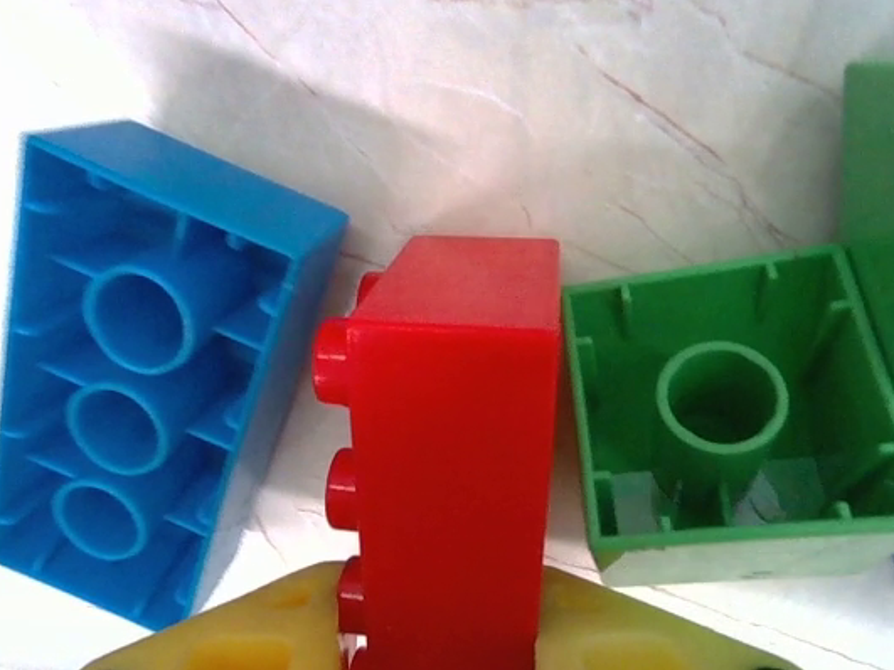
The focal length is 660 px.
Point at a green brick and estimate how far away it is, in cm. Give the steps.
Location: (738, 480)
Endpoints: (724, 264), (772, 575)
Size in the image = sqrt((772 - 724)^2 + (575 - 264)^2) = 315 px
Physical size: about 3.8 cm
Distance from the camera = focal length * physical size / size in the image = 660 * 3.8 / 315 = 8.0 cm
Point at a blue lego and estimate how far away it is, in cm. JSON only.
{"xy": [172, 273], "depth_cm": 7.2}
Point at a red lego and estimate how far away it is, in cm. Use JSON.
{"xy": [441, 362], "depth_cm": 5.8}
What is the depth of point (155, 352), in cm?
7.8
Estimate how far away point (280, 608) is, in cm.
7.7
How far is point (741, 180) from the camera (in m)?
0.079
